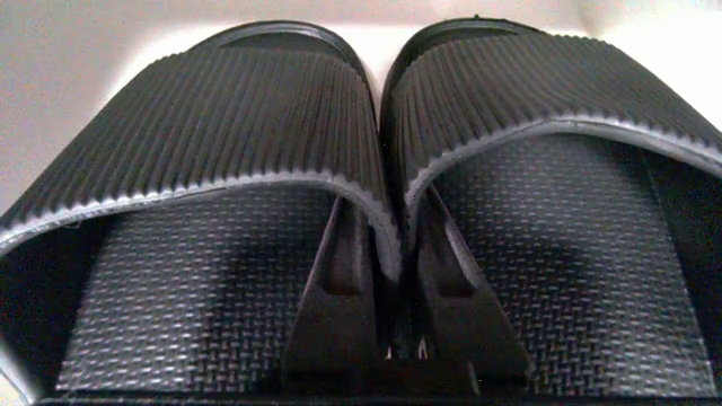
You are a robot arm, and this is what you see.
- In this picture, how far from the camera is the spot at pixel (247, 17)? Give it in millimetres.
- Approximately 214 mm
